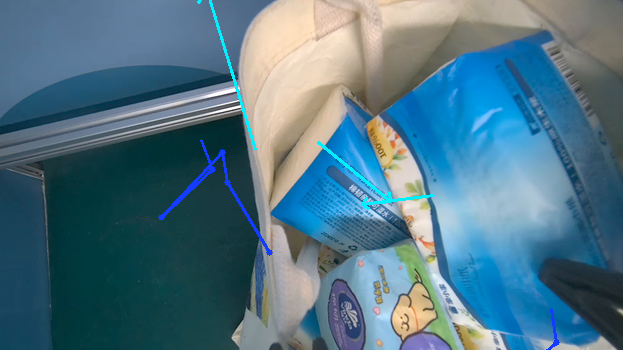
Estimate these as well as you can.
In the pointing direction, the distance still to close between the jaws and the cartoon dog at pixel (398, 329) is 2.2 centimeters.
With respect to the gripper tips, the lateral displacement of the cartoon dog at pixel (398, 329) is 5.3 centimeters to the right.
